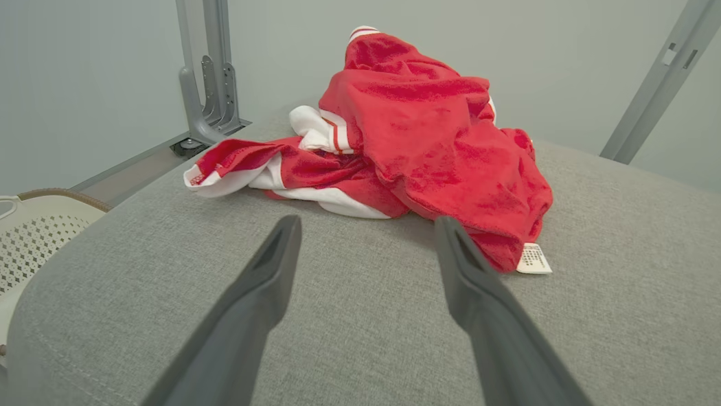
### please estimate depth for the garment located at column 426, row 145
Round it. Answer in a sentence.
Along the camera's viewing axis, the garment located at column 426, row 145 is 24 cm out.

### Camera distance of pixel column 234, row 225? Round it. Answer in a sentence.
Measured from the camera, pixel column 234, row 225 is 25 cm away.

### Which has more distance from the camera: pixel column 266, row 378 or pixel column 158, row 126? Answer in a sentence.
Looking at pixel column 158, row 126 and pixel column 266, row 378, the one further back is pixel column 158, row 126.

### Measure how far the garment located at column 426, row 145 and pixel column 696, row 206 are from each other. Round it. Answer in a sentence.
In the real scene, the garment located at column 426, row 145 and pixel column 696, row 206 are separated by 35 cm, point to point.

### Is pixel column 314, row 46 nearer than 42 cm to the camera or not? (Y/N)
N

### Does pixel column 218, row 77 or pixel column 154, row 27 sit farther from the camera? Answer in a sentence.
Between pixel column 154, row 27 and pixel column 218, row 77, the one that lies farther from the camera is pixel column 218, row 77.

